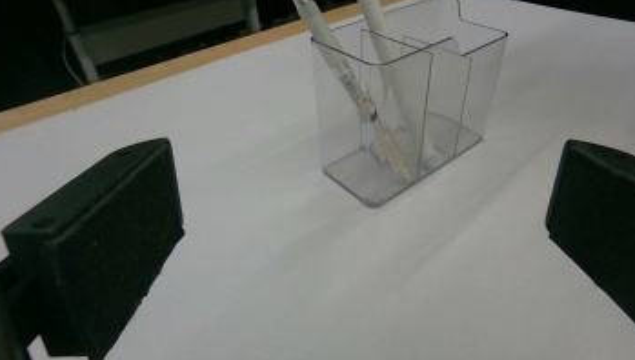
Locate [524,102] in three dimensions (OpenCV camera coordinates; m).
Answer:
(0.191, -0.071, 0.354)

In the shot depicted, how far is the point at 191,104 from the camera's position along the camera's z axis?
1.290 feet

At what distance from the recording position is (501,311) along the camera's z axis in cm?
19.7

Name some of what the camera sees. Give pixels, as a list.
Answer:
- clear plastic organizer [410,95]

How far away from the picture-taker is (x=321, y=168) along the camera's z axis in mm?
300

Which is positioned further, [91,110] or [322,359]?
[91,110]

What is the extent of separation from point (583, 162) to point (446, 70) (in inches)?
6.34

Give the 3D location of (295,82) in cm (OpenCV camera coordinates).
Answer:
(-2.3, -10.3, 41.7)

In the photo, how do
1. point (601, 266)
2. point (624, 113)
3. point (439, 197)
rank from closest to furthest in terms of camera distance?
point (601, 266)
point (439, 197)
point (624, 113)

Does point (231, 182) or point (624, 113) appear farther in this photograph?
point (624, 113)

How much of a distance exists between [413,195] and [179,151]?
0.19 meters

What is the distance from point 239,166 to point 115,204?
0.798ft

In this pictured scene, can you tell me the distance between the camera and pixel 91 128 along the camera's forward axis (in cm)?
37.0

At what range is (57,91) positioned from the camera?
63.10 inches

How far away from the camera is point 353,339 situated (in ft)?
0.63

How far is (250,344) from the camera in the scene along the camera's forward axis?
0.640ft

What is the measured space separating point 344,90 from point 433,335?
0.464 ft

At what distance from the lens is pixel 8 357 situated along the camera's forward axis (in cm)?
4.3
